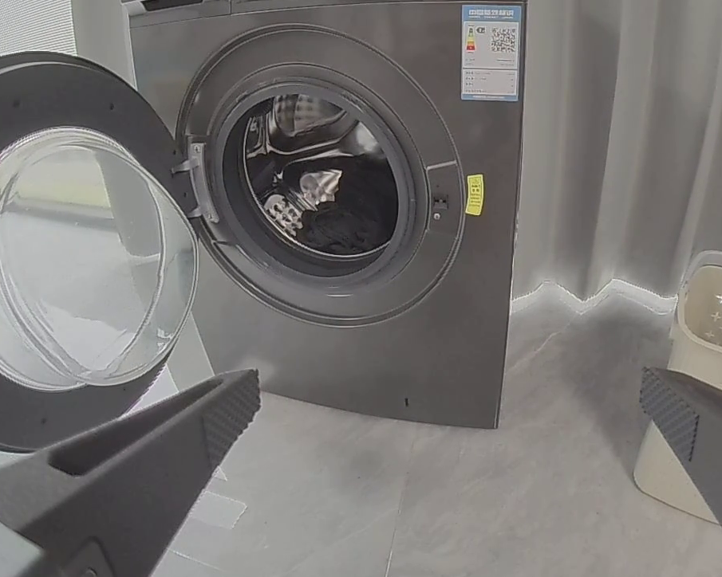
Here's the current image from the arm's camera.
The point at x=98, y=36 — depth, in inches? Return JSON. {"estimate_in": 38.7}
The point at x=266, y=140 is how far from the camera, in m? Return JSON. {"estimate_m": 0.629}
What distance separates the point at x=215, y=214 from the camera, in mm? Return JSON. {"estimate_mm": 656}
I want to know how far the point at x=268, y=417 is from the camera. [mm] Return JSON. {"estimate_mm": 854}
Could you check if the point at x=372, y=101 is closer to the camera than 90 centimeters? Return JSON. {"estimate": true}
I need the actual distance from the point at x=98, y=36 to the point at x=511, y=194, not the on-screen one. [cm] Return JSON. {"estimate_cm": 123.8}
